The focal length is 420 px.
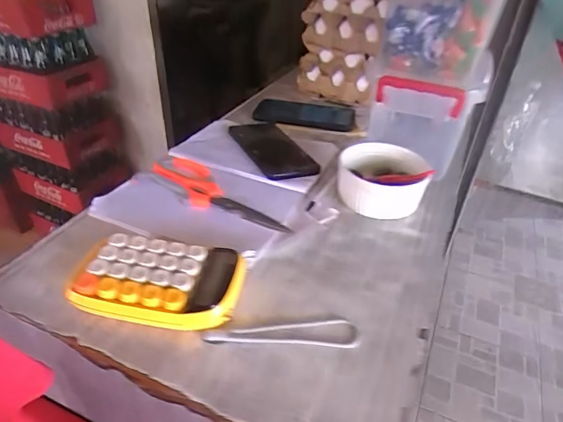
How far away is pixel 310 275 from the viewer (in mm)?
405

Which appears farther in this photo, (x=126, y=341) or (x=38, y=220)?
(x=38, y=220)

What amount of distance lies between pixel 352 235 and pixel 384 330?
0.402 ft

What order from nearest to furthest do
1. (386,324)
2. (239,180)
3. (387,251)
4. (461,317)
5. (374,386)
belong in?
1. (374,386)
2. (386,324)
3. (387,251)
4. (239,180)
5. (461,317)

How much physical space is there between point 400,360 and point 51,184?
5.341 feet

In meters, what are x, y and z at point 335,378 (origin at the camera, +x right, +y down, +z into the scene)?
(0.041, 0.129, 0.322)

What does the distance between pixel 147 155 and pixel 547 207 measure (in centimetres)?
149.1

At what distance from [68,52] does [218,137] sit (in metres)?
0.99

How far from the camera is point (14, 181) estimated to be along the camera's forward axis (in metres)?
1.72

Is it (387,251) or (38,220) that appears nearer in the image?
(387,251)

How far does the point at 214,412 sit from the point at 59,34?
136.1 cm

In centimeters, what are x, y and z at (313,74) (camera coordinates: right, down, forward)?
(5.9, -25.0, 76.7)

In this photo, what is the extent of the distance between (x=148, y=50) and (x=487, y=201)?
115.1cm

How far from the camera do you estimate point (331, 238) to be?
44.7 cm

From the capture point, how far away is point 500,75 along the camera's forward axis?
1029 mm

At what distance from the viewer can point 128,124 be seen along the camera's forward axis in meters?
1.79

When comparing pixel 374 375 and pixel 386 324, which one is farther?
pixel 386 324

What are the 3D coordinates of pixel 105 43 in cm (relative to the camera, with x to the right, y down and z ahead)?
(-60.1, -57.4, 143.3)

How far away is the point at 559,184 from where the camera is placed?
4.177ft

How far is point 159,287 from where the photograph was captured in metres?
0.35

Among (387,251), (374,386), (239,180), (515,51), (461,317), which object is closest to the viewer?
(374,386)

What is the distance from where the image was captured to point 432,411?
4.610ft

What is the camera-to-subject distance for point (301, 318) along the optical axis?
36.3 centimetres
